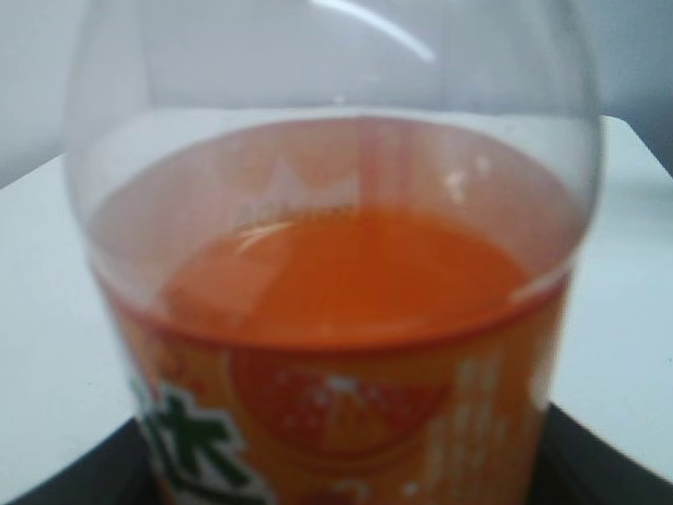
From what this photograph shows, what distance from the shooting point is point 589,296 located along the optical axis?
0.982 feet

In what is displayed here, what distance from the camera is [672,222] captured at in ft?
1.20

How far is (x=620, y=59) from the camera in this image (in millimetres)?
535

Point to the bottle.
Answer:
(344, 352)

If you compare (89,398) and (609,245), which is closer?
(89,398)

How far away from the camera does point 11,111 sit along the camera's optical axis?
1.661 ft

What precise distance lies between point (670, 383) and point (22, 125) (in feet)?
1.84

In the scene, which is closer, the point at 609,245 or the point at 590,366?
the point at 590,366

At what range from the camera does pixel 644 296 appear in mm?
298

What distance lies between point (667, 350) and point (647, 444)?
0.07 metres

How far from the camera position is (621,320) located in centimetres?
28.2

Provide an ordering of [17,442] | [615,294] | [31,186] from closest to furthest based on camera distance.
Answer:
1. [17,442]
2. [615,294]
3. [31,186]

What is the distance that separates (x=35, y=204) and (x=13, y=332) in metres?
0.16

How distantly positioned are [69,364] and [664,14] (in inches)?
22.75

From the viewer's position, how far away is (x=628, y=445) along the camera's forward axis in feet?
0.71

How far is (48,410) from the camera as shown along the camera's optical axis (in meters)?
0.23

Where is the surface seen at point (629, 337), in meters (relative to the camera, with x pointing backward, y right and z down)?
(-0.270, 0.146, 0.042)

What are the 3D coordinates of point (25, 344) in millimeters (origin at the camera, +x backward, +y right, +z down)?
(-272, -157, 46)
